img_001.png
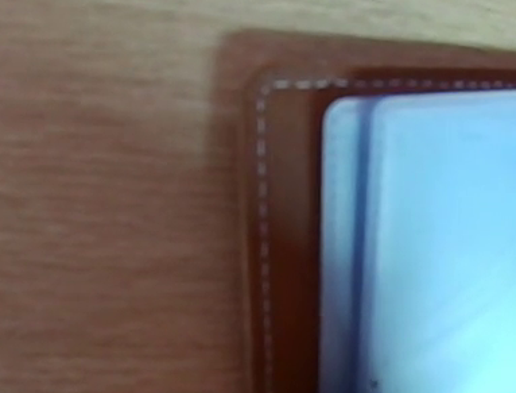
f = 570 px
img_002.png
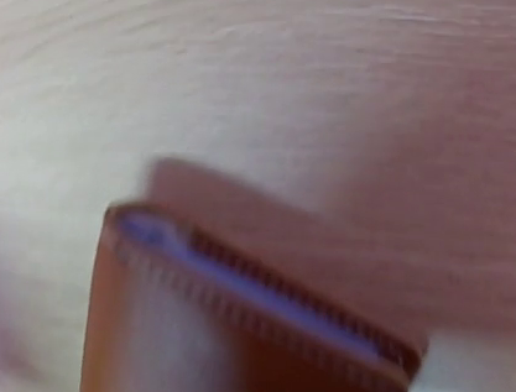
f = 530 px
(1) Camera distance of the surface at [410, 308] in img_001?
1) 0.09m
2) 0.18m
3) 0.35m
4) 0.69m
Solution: 1)
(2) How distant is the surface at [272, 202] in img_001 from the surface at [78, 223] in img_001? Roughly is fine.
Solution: 0.03m.
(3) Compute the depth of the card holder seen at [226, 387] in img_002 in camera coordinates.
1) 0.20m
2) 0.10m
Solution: 2)
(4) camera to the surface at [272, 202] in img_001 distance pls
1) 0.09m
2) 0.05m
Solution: 1)
